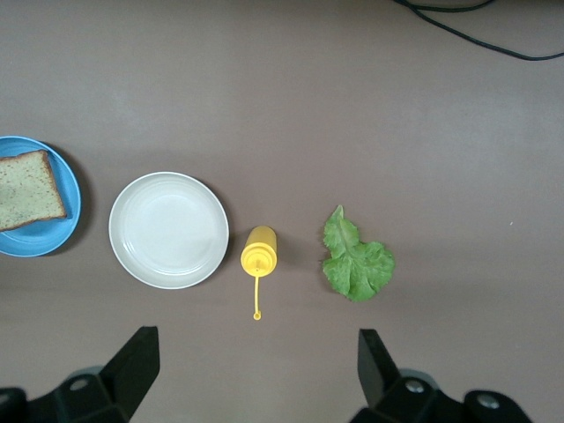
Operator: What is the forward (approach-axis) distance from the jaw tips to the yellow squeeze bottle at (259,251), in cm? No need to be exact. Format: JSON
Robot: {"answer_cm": 28}
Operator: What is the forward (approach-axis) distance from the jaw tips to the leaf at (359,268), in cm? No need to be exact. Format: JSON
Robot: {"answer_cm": 42}
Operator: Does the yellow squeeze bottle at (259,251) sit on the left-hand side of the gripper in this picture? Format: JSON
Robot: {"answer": true}
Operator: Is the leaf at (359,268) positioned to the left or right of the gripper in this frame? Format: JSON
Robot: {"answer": "right"}
